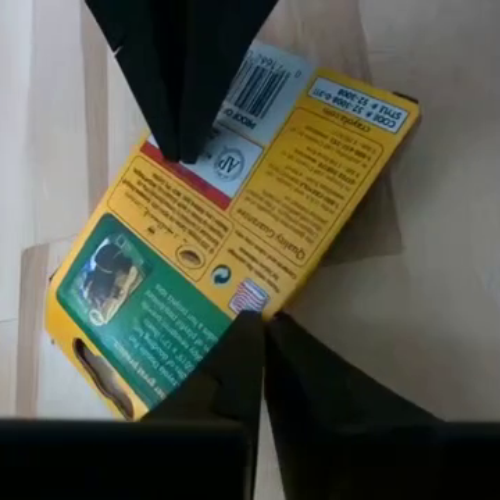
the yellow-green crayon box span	104 millimetres.
